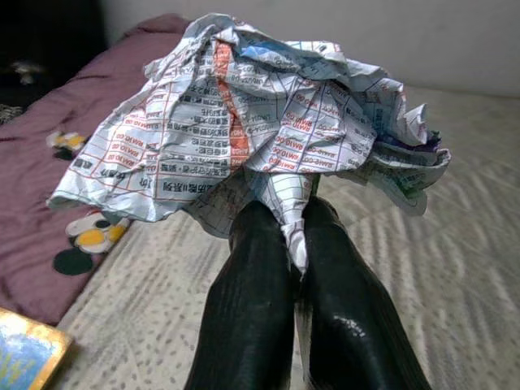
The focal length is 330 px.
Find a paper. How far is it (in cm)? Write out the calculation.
Location: (244, 107)
Opposite edges: (119, 105), (430, 184)
Span in pixels = sqrt((430 - 119)^2 + (184 - 105)^2) = 321 px
Actual span: about 10.4 cm
Depth = focal length * actual span / span in pixels = 330 * 10.4 / 321 = 10.7 cm
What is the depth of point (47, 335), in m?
0.394
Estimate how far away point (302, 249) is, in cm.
7.1
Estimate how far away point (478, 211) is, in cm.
66.9
